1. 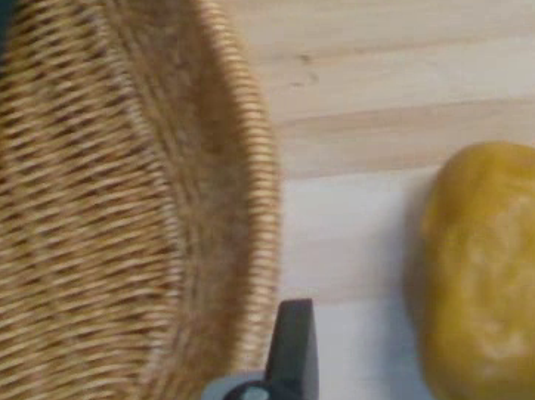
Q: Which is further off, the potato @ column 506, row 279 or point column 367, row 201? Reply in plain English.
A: That would be point column 367, row 201.
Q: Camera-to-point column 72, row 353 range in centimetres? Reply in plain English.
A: Approximately 33.2 centimeters.
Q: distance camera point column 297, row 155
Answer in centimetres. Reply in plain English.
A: Close to 33.9 centimeters.
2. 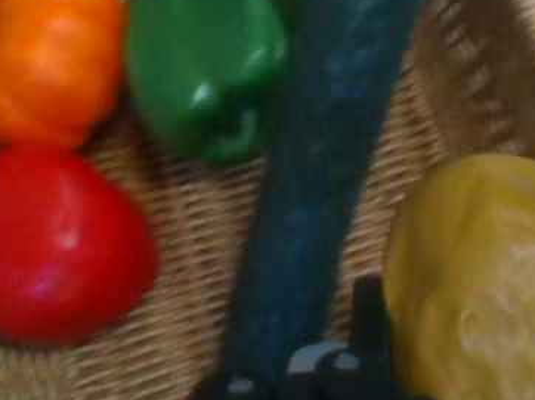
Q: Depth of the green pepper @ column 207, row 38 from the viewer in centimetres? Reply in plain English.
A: Estimated at 31.7 centimeters.
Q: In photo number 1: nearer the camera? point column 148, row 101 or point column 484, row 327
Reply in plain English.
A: Point column 484, row 327 is closest.
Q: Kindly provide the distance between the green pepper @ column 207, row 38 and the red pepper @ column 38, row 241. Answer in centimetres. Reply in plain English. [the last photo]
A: About 9.1 centimeters, straight-line.
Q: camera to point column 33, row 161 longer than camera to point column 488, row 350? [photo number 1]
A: Yes.
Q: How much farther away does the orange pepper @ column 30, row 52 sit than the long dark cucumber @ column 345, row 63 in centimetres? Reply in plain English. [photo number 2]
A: My estimate is 5.6 centimeters.
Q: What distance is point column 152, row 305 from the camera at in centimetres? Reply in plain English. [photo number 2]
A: Around 36.1 centimeters.
